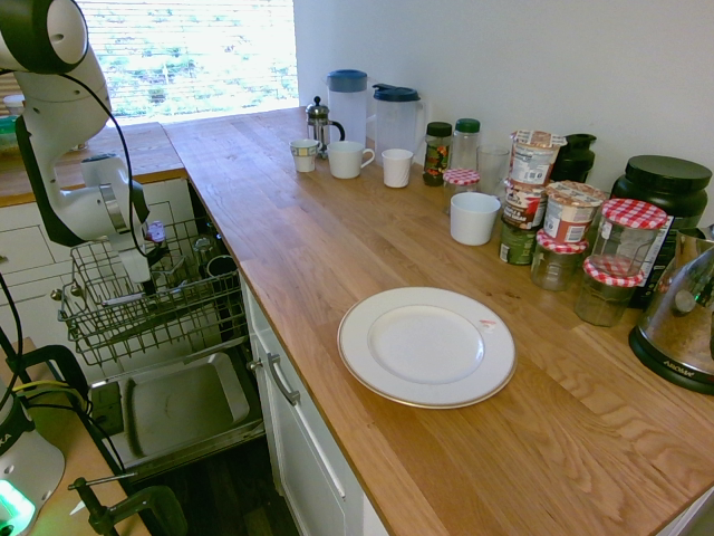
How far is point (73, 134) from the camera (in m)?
0.66
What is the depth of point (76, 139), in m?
0.67
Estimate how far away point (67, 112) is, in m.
0.63
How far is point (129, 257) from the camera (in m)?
0.90
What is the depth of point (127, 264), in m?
0.90
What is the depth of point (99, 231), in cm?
80.8
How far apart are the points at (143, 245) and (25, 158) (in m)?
0.27
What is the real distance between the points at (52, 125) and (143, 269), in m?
0.35
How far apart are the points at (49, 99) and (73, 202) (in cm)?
22.1
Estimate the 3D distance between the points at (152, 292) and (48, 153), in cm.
44.0
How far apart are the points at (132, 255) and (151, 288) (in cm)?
16.2
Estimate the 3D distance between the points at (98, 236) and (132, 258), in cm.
9.2
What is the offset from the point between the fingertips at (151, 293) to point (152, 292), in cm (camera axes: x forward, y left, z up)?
-1.0, -0.8, 0.3
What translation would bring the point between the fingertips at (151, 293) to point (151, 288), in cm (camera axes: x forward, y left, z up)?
-1.8, -0.9, 1.2
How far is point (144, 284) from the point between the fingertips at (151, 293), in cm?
4.2
